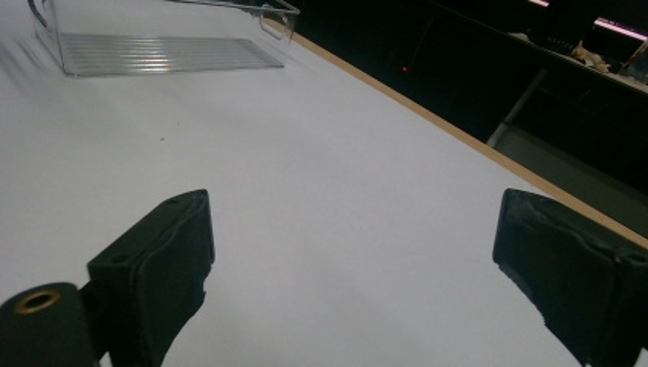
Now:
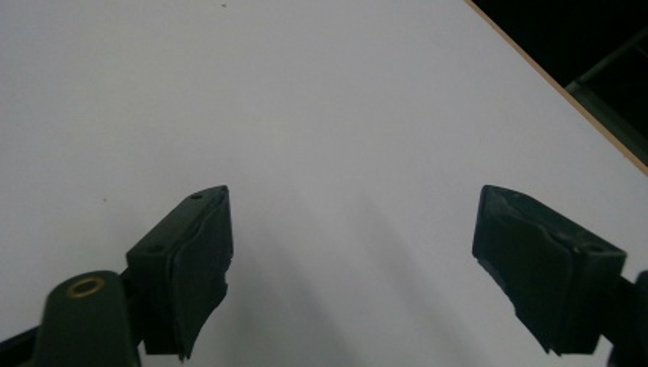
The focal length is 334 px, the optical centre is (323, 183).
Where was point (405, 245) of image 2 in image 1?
[337, 305]
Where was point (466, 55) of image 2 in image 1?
[379, 131]
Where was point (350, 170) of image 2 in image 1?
[282, 250]
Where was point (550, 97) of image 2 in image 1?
[458, 148]
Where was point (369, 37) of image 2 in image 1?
[290, 135]
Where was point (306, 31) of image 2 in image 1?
[234, 142]
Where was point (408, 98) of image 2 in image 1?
[329, 178]
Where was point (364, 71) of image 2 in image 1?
[288, 164]
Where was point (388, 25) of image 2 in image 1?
[307, 121]
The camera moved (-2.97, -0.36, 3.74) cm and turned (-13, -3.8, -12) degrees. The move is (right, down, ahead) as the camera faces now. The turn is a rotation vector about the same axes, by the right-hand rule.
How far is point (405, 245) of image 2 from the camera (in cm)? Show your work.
In image 1: (337, 305)
Lens distortion: small
Without the rotation = (337, 305) rotated by (13, 3.8, 12) degrees = (341, 228)
Shift in x = 341 - 405 = -64 px
Pixels from centre = 341 - 323 = 18 px
Depth = (focal length * move right - pixels from centre * move ahead) / shift = (334 * (-2.97) - 18 * 3.74) / (-64) = (-991.98 - 67.32) / (-64) = -1059.3 / (-64) = 16.6 cm
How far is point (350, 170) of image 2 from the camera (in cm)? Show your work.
In image 1: (282, 250)
Lens distortion: small
Without the rotation = (282, 250) rotated by (13, 3.8, 12) degrees = (300, 166)
Shift in x = 300 - 350 = -50 px
Pixels from centre = 300 - 323 = -23 px
Depth = (focal length * move right - pixels from centre * move ahead) / shift = (334 * (-2.97) - (-23) * 3.74) / (-50) = (-991.98 - (-86.02)) / (-50) = -905.96 / (-50) = 18.1 cm
